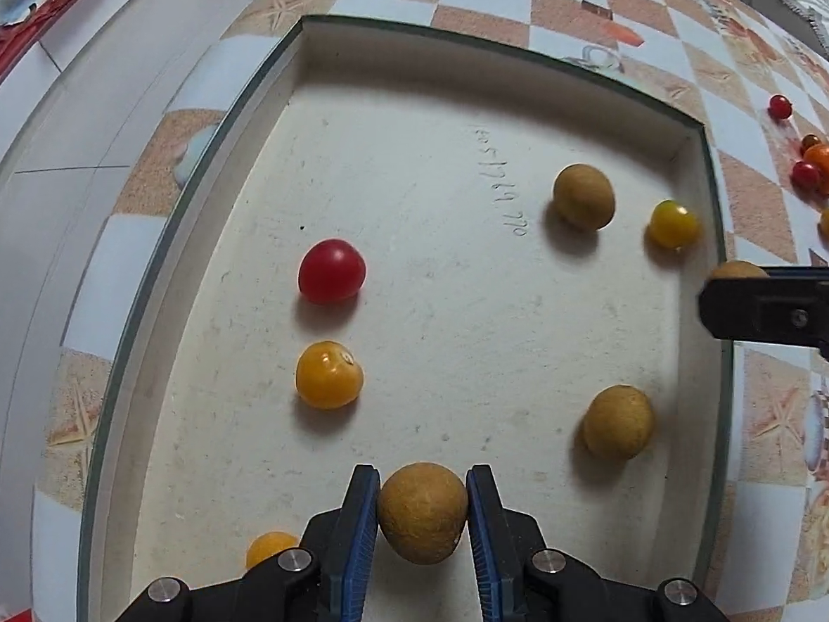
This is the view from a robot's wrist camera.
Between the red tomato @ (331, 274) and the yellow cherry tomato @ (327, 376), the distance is 3.5 centimeters.
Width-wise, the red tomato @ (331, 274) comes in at 2.3 centimeters.
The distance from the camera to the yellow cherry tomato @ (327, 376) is 13.4 centimeters.
